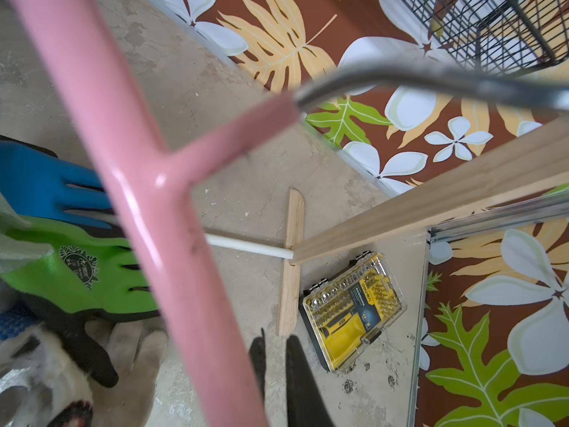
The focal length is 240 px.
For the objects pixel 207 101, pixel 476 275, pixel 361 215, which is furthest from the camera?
pixel 476 275

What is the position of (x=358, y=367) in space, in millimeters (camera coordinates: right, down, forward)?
(123, 241, 410)

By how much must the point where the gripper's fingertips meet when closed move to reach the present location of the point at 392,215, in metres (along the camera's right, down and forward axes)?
(0.094, -0.049, 0.112)

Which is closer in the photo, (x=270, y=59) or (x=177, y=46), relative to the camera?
(x=177, y=46)

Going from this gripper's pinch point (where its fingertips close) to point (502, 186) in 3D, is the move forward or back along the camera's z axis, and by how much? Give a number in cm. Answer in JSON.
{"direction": "forward", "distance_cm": 5.0}

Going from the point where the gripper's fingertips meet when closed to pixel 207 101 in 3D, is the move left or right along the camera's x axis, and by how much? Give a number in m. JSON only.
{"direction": "left", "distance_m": 0.130}

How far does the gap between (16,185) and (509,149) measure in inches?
14.47

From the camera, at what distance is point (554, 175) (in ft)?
0.42

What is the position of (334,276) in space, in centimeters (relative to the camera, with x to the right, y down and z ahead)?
(8.7, 10.3, 42.7)

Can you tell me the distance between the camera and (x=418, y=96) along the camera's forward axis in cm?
41.9

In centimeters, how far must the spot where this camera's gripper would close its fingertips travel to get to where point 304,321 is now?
30.4

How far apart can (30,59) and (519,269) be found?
0.86m

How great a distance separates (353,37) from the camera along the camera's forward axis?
0.38 m

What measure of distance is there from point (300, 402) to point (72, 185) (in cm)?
29.3

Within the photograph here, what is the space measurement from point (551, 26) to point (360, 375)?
0.51m

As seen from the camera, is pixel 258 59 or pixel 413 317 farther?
pixel 413 317

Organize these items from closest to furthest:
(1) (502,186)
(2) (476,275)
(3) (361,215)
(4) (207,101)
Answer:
(1) (502,186) → (3) (361,215) → (4) (207,101) → (2) (476,275)

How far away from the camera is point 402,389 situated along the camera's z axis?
0.44 meters

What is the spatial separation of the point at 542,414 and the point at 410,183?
40.3 centimetres

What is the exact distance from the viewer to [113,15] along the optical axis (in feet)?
1.21

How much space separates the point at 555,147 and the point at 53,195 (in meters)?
0.37

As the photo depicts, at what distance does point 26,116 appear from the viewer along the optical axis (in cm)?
28.1

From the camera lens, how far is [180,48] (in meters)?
0.41

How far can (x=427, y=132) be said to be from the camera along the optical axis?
46.3cm

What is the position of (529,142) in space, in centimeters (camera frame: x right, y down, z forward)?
(13.5, -3.6, 13.9)

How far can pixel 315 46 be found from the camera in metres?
0.41

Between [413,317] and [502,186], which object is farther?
[413,317]
